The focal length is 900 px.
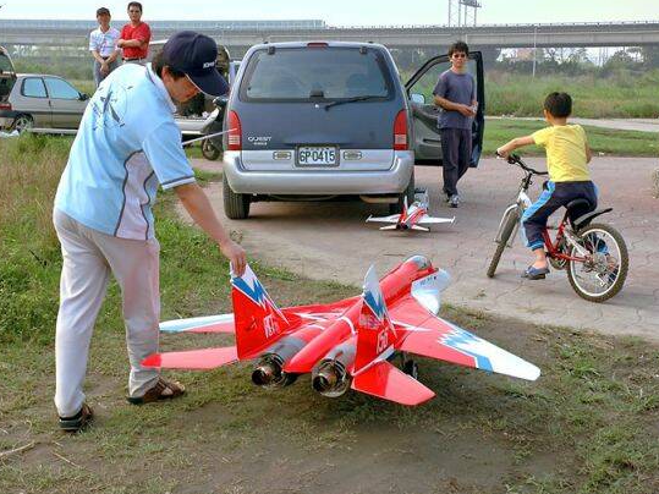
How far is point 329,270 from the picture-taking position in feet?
25.4

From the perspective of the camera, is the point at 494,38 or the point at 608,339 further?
the point at 494,38

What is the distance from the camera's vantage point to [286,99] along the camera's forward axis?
373 inches

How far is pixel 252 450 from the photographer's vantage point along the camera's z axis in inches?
162

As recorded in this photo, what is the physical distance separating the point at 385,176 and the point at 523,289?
104 inches

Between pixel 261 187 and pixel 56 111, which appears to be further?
pixel 56 111

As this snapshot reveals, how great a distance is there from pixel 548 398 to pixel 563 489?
1021 millimetres

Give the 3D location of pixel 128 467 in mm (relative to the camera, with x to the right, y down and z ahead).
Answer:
(-869, 956, 3926)

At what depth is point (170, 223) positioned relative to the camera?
30.3 ft

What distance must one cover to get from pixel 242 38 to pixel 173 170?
74.7 meters

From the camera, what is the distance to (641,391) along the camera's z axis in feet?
15.8

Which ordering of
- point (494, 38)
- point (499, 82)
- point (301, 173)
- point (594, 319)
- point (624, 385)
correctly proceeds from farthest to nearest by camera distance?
point (494, 38), point (499, 82), point (301, 173), point (594, 319), point (624, 385)

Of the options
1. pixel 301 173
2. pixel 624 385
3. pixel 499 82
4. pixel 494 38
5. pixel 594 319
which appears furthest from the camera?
pixel 494 38

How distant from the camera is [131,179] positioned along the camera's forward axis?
4123mm

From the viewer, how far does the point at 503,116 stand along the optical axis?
35.3 meters

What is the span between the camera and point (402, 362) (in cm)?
488

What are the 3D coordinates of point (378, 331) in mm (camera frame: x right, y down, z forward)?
(232, 404, 4288)

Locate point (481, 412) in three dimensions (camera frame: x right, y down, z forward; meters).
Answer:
(0.77, 0.84, 4.56)

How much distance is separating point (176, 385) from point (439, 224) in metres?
5.52

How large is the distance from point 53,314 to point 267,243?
3176 millimetres

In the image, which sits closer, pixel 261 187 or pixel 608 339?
pixel 608 339

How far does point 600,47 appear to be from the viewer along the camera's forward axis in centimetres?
7730

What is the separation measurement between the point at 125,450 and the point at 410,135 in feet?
20.0
